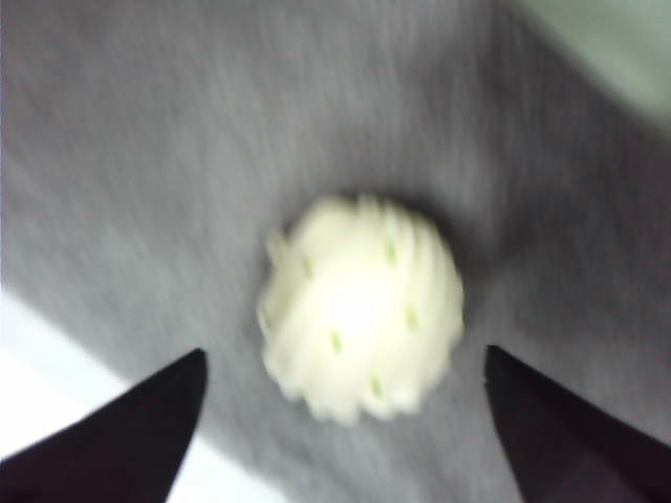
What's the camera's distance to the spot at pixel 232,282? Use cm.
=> 14.4cm
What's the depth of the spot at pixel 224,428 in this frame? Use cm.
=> 15.3cm
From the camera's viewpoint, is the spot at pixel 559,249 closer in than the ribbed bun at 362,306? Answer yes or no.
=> no
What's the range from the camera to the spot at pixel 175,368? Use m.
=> 0.109m
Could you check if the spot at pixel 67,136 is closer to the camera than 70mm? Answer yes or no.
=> no
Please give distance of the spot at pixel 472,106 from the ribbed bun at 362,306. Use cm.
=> 6.3cm
